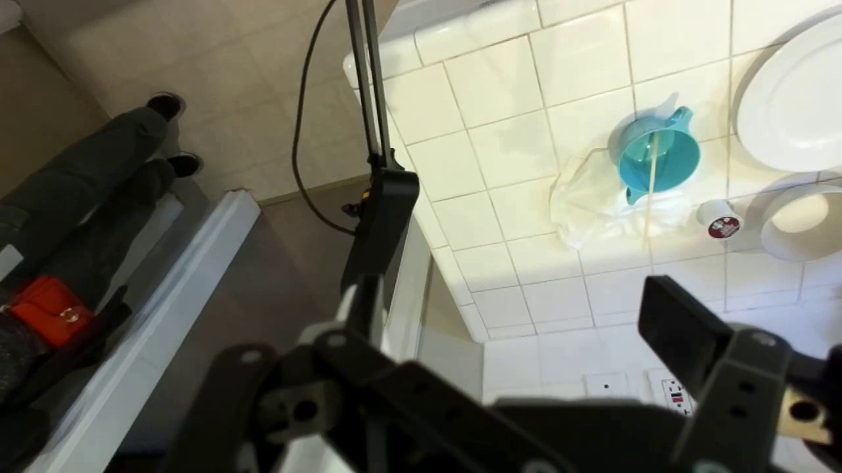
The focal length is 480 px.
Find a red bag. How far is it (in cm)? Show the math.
Pixel: (48, 307)
Edges: (26, 288), (73, 334)
Size in the image = sqrt((73 - 26)**2 + (334 - 288)**2) = 66 px
Physical size ~ 17.0 cm
Distance from the camera = focal length * physical size / size in the image = 480 * 17.0 / 66 = 123.6 cm
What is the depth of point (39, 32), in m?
1.708
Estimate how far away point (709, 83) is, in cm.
61.8
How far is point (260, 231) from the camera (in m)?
2.261
